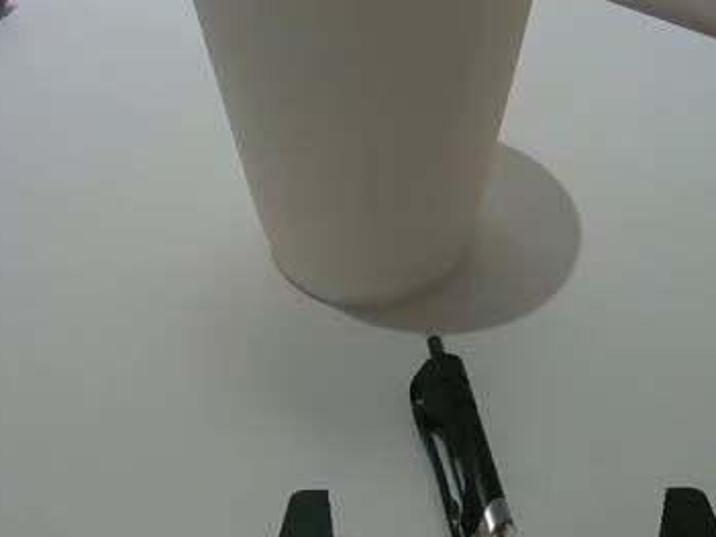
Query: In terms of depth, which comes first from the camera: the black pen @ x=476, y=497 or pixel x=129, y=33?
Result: black pen @ x=476, y=497
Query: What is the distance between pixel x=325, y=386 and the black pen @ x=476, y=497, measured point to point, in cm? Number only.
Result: 5.4
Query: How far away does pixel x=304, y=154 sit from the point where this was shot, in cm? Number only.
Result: 19.2
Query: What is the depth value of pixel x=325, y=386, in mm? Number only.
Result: 215
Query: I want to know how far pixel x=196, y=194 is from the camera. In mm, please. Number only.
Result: 269
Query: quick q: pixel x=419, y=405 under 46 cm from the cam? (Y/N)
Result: Y.
